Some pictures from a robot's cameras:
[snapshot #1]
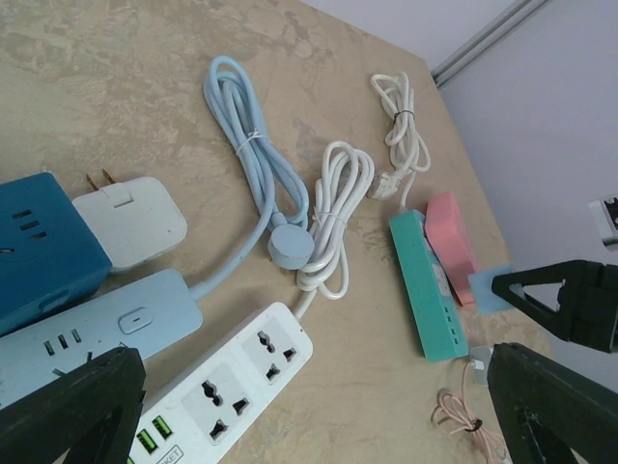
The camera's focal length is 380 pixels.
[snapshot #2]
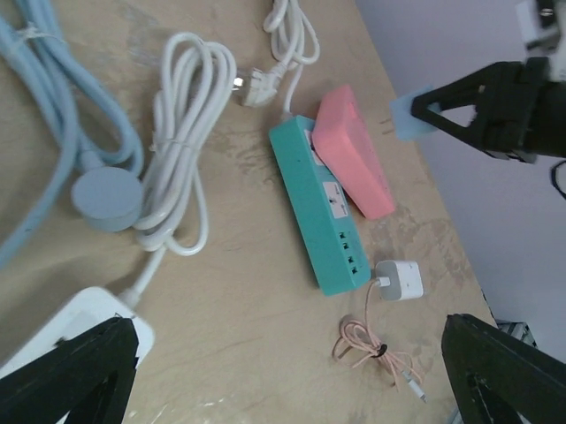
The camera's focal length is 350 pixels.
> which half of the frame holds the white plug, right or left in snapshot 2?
right
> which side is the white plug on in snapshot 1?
left
